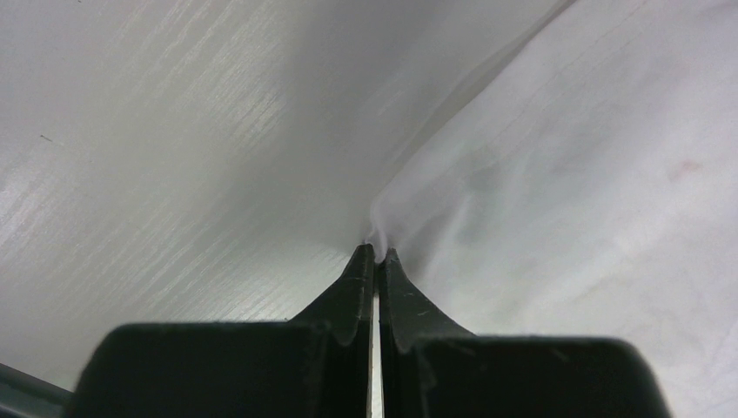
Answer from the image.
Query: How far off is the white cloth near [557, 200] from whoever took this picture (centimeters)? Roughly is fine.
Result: The camera sees the white cloth near [557, 200] at a depth of 14 cm.
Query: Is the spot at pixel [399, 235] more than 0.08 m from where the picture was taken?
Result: yes
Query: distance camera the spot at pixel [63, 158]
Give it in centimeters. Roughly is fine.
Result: The z-distance from the camera to the spot at pixel [63, 158] is 12 cm.
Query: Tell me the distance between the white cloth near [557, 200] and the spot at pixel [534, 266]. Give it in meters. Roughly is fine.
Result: Measured point to point, the white cloth near [557, 200] and the spot at pixel [534, 266] are 0.03 m apart.
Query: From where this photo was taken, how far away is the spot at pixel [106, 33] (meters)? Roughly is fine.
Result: Relative to the camera, the spot at pixel [106, 33] sits at a depth of 0.11 m.
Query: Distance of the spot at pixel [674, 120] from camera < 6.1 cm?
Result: no
